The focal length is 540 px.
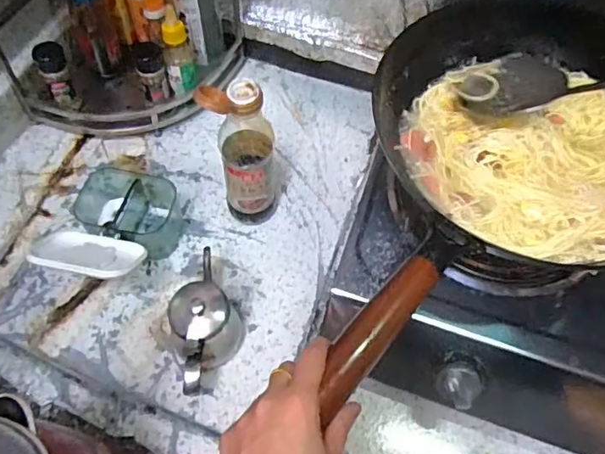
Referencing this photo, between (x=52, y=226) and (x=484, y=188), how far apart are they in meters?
0.541

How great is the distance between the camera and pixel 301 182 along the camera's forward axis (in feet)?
2.494

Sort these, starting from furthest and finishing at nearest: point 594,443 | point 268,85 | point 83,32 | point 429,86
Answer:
point 268,85 → point 83,32 → point 594,443 → point 429,86

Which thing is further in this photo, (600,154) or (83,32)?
(83,32)

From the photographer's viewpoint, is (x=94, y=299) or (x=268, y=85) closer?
(x=94, y=299)

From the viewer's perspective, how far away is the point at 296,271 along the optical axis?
0.699m

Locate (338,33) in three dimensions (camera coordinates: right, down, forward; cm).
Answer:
(5.3, -28.8, 78.3)

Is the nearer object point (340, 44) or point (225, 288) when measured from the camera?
point (225, 288)

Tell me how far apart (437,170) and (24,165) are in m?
0.566

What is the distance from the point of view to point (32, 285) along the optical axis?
0.676 m

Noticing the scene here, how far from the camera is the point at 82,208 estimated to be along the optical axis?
2.261 feet

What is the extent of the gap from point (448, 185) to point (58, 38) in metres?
0.591

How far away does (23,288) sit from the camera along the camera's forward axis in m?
0.675

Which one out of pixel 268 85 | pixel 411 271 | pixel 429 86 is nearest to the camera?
pixel 411 271

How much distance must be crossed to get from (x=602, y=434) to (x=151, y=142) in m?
0.688

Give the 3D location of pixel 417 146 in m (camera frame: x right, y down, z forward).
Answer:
(0.118, -0.084, 0.554)

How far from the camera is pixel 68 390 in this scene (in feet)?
1.992

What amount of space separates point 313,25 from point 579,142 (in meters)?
0.415

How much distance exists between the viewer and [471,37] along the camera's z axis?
0.594m

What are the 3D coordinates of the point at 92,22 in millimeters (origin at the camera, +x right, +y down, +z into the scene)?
(-296, -289, 740)

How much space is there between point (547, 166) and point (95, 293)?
538mm

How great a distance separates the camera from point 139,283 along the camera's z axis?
0.681m

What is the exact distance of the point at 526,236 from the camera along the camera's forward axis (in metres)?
0.500
